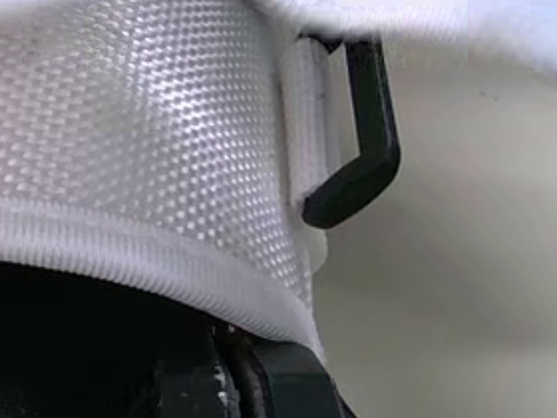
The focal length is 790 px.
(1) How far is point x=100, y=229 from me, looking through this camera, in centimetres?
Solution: It's about 7.5 centimetres away.
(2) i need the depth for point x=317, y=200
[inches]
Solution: About 4.1 inches from the camera.
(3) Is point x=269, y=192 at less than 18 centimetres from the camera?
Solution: Yep.
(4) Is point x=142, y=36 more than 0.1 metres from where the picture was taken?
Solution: Nope.
